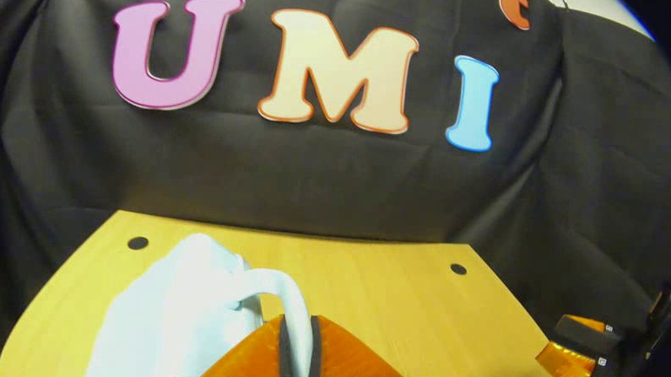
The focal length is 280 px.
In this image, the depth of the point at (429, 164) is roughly 25.6 inches.
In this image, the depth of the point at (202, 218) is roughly 24.6 inches.
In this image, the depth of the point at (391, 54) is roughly 21.0 inches.
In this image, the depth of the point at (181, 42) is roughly 16.4 inches.
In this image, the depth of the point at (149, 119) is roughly 18.9 inches.
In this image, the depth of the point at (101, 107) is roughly 17.0 inches.
